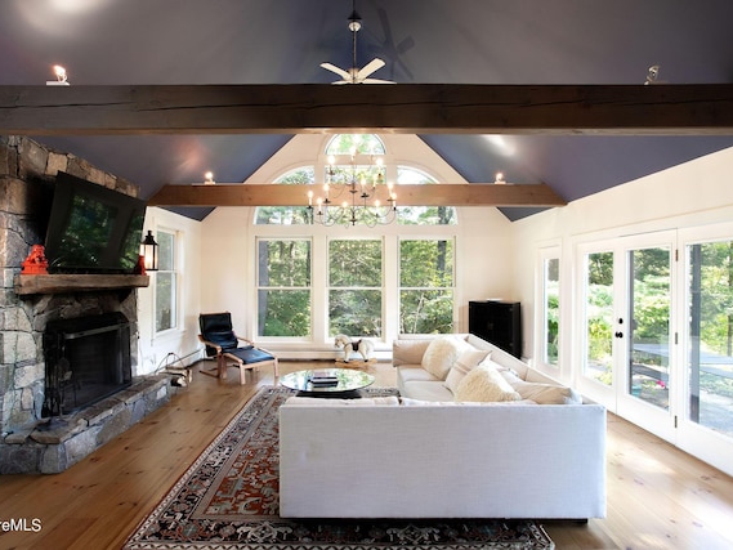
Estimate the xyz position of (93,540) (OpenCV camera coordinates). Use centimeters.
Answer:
(-148, 143, 207)

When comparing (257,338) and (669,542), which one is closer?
(669,542)

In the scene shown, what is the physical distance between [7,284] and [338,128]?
2651 millimetres

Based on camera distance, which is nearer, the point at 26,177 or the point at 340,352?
the point at 26,177

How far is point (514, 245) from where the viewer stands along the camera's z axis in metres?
6.65

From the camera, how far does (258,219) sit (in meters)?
6.69

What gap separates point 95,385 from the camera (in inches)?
140

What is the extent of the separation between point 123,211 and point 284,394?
2629mm

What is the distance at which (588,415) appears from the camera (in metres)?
2.18

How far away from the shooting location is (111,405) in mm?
3369

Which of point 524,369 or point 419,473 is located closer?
point 419,473

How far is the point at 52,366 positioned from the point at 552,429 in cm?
369

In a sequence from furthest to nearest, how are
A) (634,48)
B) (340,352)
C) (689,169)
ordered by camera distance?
(340,352), (689,169), (634,48)

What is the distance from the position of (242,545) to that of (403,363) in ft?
9.44

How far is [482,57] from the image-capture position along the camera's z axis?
360cm

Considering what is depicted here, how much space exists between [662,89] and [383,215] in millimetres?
4541

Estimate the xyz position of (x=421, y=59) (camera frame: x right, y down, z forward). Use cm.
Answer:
(59, -232, 424)

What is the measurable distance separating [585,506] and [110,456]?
132 inches

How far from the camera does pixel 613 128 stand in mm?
2330

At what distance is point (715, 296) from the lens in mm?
3138

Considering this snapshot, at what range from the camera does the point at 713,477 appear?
9.52 ft

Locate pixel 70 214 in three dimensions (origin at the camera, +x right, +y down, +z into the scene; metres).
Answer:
(-2.42, -0.49, 3.12)

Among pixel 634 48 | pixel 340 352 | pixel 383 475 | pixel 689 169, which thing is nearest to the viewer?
pixel 383 475
